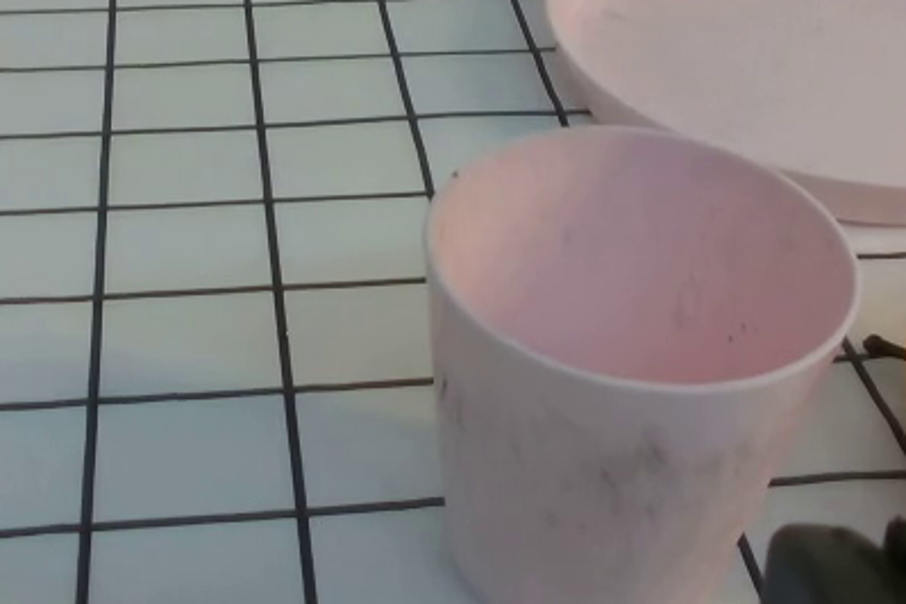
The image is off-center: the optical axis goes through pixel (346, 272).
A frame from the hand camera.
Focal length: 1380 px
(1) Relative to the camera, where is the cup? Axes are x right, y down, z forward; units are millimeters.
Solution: (67, 6, 308)
